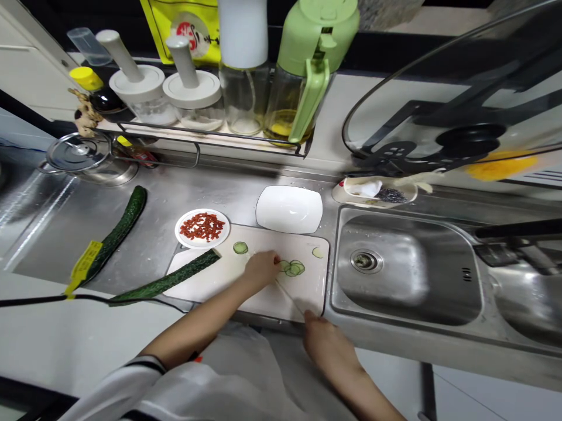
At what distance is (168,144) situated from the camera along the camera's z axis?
53.3 cm

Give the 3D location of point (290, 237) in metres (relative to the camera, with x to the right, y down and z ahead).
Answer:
(0.021, 0.096, 0.524)

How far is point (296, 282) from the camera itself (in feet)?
1.583

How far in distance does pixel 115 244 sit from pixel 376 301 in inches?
33.04

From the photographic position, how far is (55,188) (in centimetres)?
46.9

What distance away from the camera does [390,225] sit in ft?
2.604

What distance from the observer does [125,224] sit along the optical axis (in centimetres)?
44.0

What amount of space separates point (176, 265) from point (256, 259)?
0.221 meters

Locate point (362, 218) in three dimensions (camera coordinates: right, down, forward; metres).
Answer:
(0.288, 0.037, 0.752)

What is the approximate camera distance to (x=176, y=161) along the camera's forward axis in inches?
22.61

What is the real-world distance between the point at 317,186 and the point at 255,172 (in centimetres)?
20.2

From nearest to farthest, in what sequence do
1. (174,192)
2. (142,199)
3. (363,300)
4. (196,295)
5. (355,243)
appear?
(196,295) < (142,199) < (174,192) < (363,300) < (355,243)

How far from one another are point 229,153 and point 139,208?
13.49 inches

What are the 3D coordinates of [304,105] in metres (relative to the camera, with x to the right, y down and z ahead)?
(0.023, -0.143, 0.196)

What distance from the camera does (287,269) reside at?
49.0 cm

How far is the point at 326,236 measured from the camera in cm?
54.6

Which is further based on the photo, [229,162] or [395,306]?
[395,306]

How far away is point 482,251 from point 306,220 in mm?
337

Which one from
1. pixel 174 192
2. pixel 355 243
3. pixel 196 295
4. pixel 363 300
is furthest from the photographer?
pixel 355 243

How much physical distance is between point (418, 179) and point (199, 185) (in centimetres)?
55.6

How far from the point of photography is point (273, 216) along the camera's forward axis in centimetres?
53.1

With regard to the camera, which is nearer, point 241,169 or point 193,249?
point 193,249

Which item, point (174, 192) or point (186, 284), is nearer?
point (186, 284)
